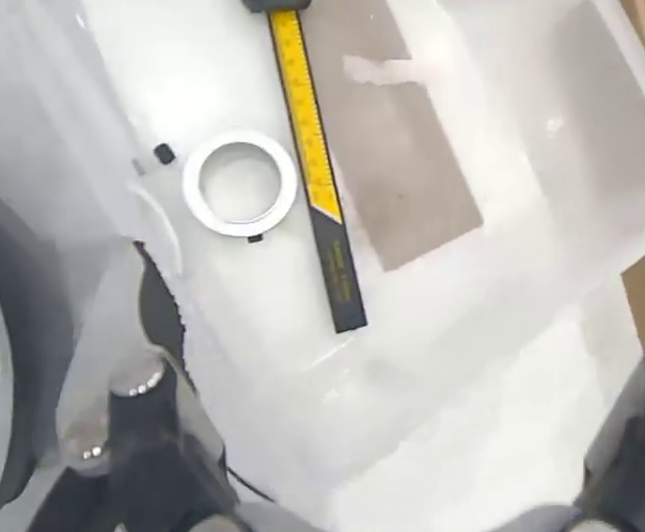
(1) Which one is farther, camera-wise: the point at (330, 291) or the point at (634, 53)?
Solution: It would be the point at (330, 291).
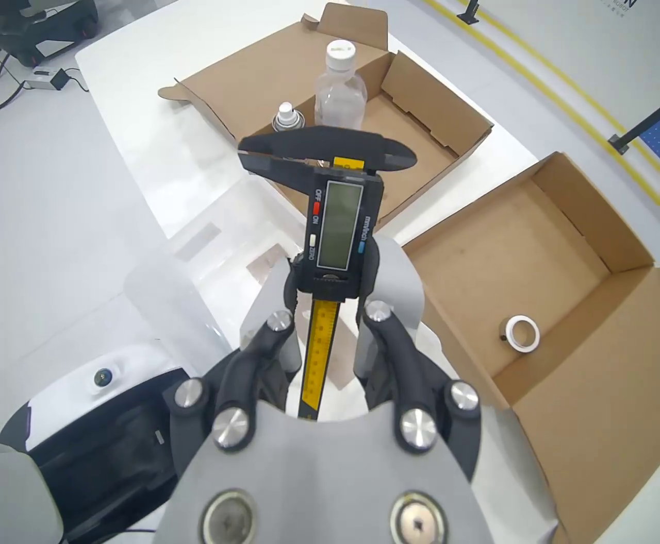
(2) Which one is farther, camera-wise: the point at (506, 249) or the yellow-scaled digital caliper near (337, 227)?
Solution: It would be the point at (506, 249).
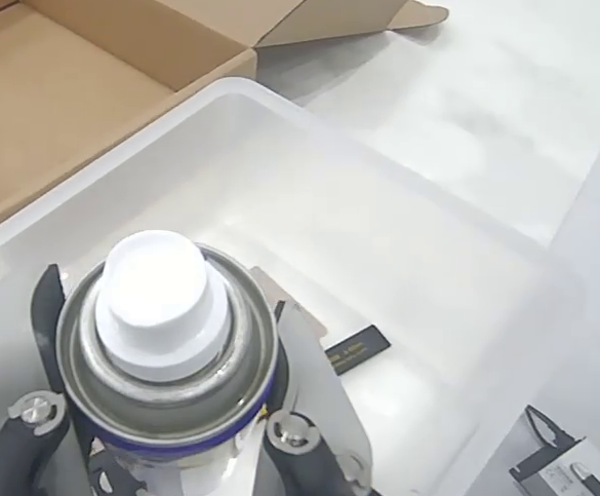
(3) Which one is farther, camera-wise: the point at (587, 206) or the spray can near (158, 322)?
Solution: It would be the point at (587, 206).
